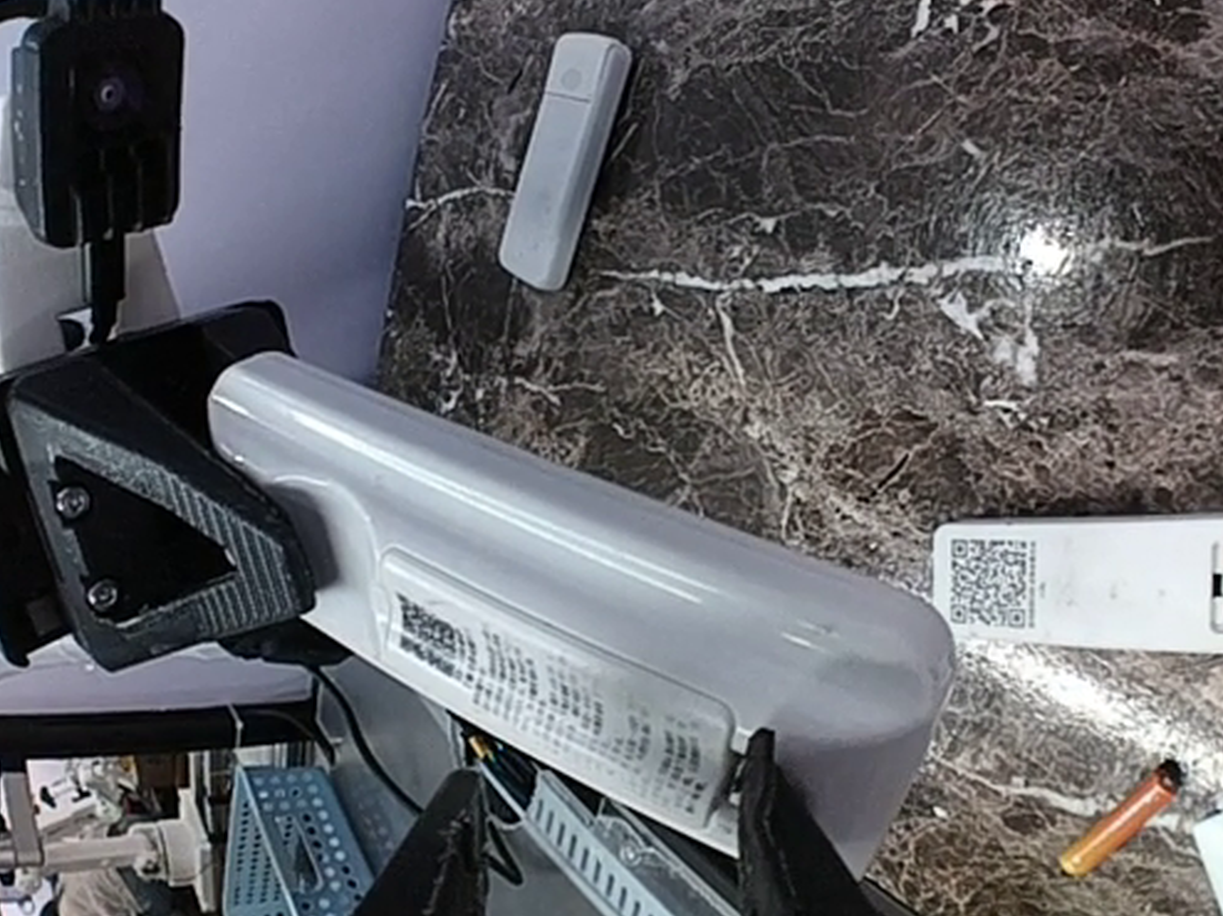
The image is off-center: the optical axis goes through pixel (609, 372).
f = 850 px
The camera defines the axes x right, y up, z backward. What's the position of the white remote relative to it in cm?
(-0.9, 15.6, -41.0)

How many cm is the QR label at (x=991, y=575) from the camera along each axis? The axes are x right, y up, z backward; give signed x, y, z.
(11.1, -5.9, -22.4)

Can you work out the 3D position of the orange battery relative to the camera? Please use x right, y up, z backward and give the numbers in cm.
(14.7, -13.1, -19.0)

